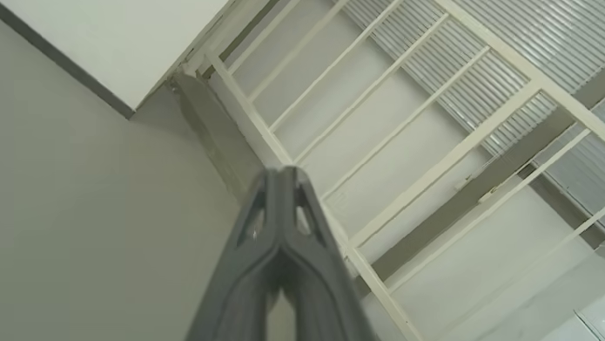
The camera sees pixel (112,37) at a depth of 108 cm.
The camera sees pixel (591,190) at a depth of 104 cm.
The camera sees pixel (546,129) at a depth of 106 cm.
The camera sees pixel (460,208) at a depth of 115 cm.
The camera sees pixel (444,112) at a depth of 119 cm.
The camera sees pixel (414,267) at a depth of 119 cm.
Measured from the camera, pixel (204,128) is 138 cm away.
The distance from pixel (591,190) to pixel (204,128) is 109 cm.
